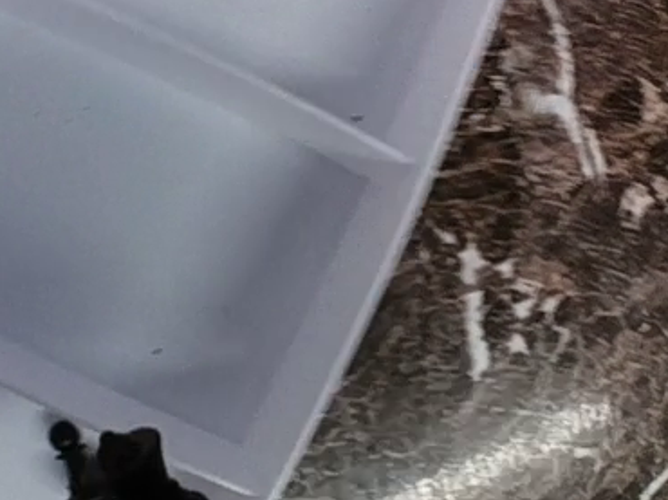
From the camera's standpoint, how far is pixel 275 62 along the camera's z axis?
156 millimetres

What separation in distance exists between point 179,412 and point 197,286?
0.033 metres

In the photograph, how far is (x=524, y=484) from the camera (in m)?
0.184

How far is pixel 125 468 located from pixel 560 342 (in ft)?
0.476

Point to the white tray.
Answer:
(457, 8)

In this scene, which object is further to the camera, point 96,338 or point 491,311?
point 491,311

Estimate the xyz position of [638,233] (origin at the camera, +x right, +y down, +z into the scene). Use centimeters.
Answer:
(10.2, -0.5, 19.2)

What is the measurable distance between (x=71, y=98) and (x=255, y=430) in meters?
0.097

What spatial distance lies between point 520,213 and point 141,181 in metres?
0.108

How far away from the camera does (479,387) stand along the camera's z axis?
0.177m

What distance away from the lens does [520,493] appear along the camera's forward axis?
0.602 ft

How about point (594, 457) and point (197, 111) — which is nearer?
point (197, 111)

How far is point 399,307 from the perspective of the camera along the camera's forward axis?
17.0 cm

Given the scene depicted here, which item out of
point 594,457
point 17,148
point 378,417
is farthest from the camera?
point 594,457

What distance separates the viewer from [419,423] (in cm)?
17.3

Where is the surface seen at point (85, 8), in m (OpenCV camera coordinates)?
(-0.062, -0.063, 0.142)

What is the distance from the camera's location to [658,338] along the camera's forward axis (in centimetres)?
19.6

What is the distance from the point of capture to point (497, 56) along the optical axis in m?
0.176
